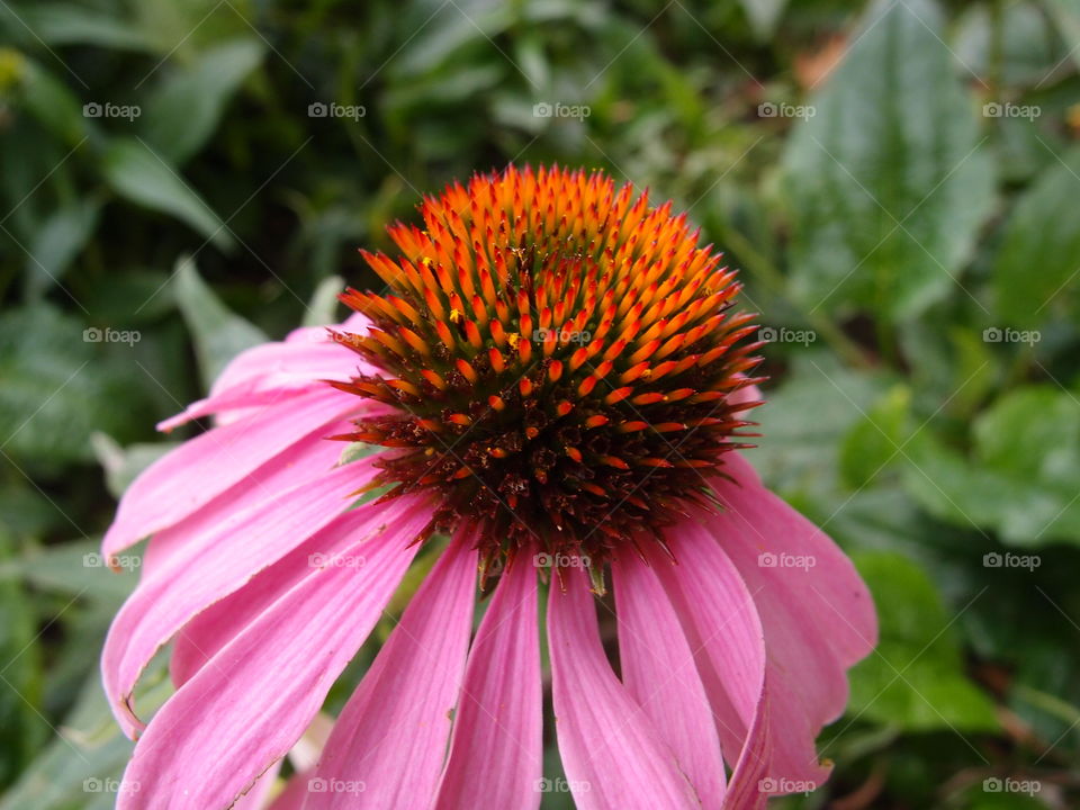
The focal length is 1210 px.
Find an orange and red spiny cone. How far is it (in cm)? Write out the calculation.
Position in the image: (554, 363)
Opposite edges: (365, 252), (722, 461)
Apparent size = √((722 − 365)² + (461 − 252)²) = 414 px
True size ≈ 3.6 cm
Distance from the camera = focal length × true size ÷ apparent size = 1210 × 3.6 ÷ 414 = 10.5 cm
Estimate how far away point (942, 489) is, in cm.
15.9
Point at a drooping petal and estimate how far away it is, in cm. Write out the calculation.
Position in the image: (795, 613)
Opposite edges: (737, 456), (825, 777)
Apparent size = √((825 − 737)² + (777 − 456)²) = 333 px
True size ≈ 3.0 cm
Distance from the camera = focal length × true size ÷ apparent size = 1210 × 3.0 ÷ 333 = 10.9 cm
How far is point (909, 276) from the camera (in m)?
0.184
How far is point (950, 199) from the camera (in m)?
0.183
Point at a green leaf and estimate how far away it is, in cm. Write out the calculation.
Position in the image: (914, 656)
Opposite edges: (875, 552), (938, 728)
Apparent size = √((938 − 875)² + (728 − 552)²) = 187 px
True size ≈ 2.3 cm
Distance from the camera = focal length × true size ÷ apparent size = 1210 × 2.3 ÷ 187 = 14.9 cm
